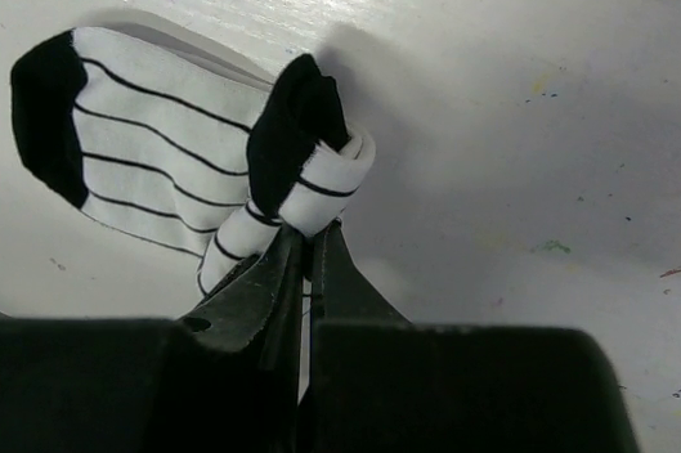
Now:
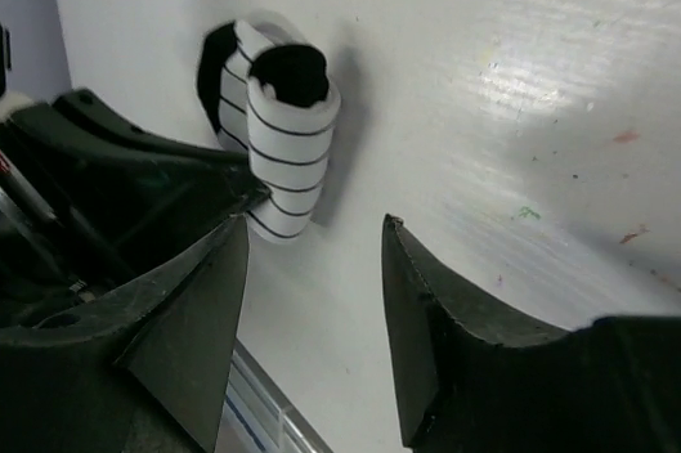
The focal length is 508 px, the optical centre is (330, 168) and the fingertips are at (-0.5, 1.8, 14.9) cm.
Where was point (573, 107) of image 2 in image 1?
[650, 154]
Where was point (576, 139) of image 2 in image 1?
[642, 185]
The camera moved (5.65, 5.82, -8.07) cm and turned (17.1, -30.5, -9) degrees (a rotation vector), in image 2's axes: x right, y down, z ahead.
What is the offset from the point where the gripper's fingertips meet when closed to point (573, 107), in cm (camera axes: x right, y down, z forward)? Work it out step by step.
Match in image 1: (650, 154)
Lens distortion: small
With the camera's turn undone = (650, 154) rotated by (-17.1, 30.5, 9) degrees = (1367, 512)
Parallax in x = 1367 - 573 = 794 px
Pixels from centre = 1367 - 330 = 1037 px
Depth = (focal length * move right - pixels from centre * move ahead) / parallax = (508 * 5.65 - 1037 * (-8.07)) / 794 = (2870.2 - (-8368.59)) / 794 = 11238.79 / 794 = 14.2 cm
Right of the camera = (x - centre x) * depth / focal length = (573 - 330) * 14.2 / 508 = 6.8 cm
Down from the camera = (y - centre y) * depth / focal length = (107 - 168) * 14.2 / 508 = -1.7 cm
From the fingertips = (right, down, depth) - fingertips = (6.8, -1.7, 14.2) - (-0.5, 1.8, 14.9) = (7.3, -3.5, -0.7) cm
Between the fingers? no
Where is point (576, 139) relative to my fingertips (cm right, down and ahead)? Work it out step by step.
Match in image 1: (642, 185)
Lens distortion: small
With the camera's turn undone = (642, 185) rotated by (-17.1, 30.5, 9) degrees = (1352, 575)
Parallax in x = 1352 - 576 = 776 px
Pixels from centre = 1352 - 330 = 1022 px
Depth = (focal length * move right - pixels from centre * move ahead) / parallax = (508 * 5.65 - 1022 * (-8.07)) / 776 = (2870.2 - (-8247.54)) / 776 = 11117.74 / 776 = 14.3 cm
Right of the camera = (x - centre x) * depth / focal length = (576 - 330) * 14.3 / 508 = 6.9 cm
Down from the camera = (y - centre y) * depth / focal length = (139 - 168) * 14.3 / 508 = -0.8 cm
From the fingertips = (right, down, depth) - fingertips = (6.9, -0.8, 14.3) - (-0.5, 1.8, 14.9) = (7.4, -2.6, -0.6) cm
Between the fingers? no
